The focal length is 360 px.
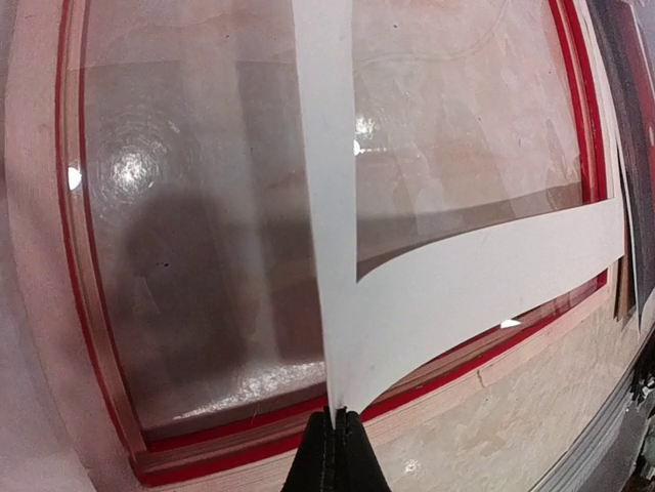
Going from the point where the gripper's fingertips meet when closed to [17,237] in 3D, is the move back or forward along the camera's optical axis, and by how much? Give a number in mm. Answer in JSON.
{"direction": "back", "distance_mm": 26}

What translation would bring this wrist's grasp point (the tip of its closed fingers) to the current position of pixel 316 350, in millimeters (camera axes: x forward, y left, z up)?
(38, 6, 12)

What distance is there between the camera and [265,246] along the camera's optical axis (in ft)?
0.39

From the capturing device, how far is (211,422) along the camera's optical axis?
0.378 feet

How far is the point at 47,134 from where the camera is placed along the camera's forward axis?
7.0cm

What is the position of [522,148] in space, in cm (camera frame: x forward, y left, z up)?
(18.1, -11.1, 5.6)

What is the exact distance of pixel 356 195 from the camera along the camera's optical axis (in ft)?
0.44

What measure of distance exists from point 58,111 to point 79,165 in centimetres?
2.1

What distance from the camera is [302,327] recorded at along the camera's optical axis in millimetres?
129

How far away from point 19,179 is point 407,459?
198 mm

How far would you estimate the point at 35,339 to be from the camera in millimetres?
71

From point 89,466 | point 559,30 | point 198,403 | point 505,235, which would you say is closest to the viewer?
point 89,466

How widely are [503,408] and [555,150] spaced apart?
0.559ft

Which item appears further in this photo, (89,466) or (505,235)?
(505,235)

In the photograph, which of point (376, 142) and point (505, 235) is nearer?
point (376, 142)

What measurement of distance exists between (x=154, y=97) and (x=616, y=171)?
13.40 inches

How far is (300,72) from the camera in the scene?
120mm

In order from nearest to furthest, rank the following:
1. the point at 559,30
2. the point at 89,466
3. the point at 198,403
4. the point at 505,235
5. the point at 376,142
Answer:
the point at 89,466 < the point at 198,403 < the point at 376,142 < the point at 505,235 < the point at 559,30

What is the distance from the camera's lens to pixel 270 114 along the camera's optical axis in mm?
117

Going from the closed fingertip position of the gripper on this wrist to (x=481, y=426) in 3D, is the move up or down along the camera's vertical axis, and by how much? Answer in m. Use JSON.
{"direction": "down", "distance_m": 0.059}

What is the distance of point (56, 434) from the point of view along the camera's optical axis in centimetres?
8.9

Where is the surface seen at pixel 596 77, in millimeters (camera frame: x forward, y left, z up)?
(200, -202, 128)

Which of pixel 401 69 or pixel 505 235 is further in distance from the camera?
pixel 505 235

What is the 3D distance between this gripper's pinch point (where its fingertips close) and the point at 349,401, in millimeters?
29

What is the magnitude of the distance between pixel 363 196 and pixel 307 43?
0.06m

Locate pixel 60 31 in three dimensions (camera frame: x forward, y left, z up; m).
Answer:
(0.068, 0.074, 0.060)

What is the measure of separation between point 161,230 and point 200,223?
13mm
